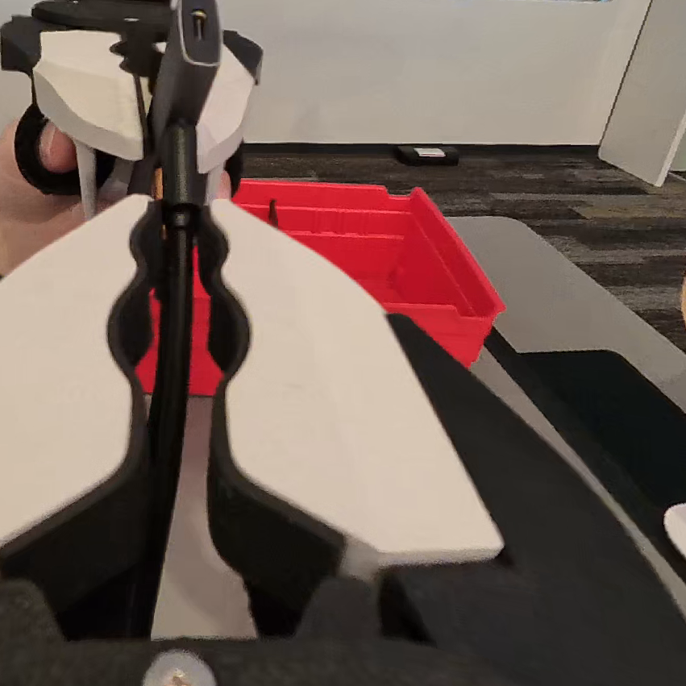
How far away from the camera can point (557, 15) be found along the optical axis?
3.132 metres

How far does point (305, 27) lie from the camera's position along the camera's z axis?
9.065ft

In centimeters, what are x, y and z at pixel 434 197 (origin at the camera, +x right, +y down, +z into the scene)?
(36.2, -64.7, 287.9)

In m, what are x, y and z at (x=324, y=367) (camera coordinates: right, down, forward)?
(-0.003, 0.002, 0.090)

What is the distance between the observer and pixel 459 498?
78 millimetres

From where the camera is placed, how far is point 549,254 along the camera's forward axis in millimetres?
816

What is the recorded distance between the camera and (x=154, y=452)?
118 mm

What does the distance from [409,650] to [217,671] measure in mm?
16

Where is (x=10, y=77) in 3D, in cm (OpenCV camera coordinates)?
(-141.6, -113.5, 240.7)

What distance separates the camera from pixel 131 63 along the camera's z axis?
21.5 centimetres

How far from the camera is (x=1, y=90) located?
7.929 feet

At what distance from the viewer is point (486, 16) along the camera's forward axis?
9.918 feet

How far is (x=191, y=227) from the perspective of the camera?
129 mm

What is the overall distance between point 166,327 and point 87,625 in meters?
0.222
